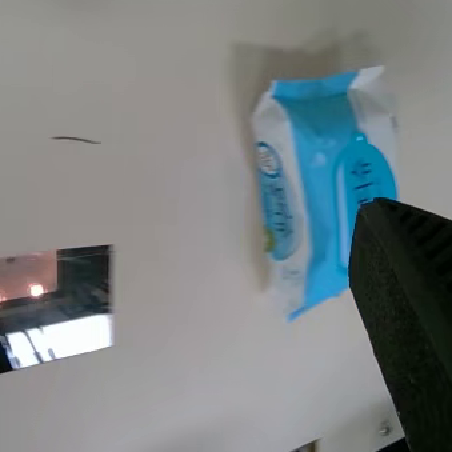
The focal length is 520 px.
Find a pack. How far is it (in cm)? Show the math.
Location: (324, 191)
Endpoints: (261, 203), (397, 184)
Apparent span = √((397 − 261)² + (203 − 184)²) = 137 px
Actual span ≈ 7.6 cm
Distance from the camera = focal length × actual span / apparent span = 520 × 7.6 / 137 = 28.8 cm
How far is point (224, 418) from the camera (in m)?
0.338
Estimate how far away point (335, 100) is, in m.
0.287
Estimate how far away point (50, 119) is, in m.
0.246
